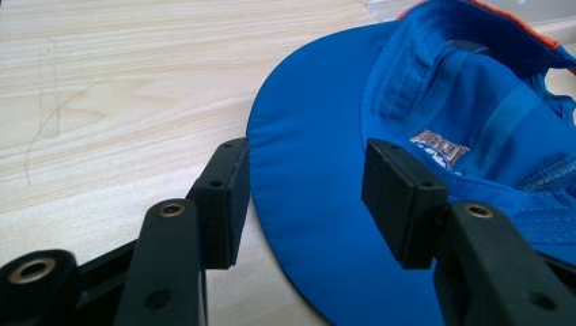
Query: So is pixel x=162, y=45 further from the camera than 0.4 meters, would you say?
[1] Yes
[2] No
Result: [2]
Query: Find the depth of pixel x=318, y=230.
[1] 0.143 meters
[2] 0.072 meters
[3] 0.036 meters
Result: [1]
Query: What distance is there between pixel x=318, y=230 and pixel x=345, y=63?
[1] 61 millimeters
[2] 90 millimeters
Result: [2]
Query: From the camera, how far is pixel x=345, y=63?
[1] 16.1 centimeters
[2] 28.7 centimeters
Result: [1]
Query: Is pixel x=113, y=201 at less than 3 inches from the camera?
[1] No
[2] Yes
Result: [1]
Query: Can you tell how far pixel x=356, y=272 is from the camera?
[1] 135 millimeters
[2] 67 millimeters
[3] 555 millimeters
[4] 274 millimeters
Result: [1]
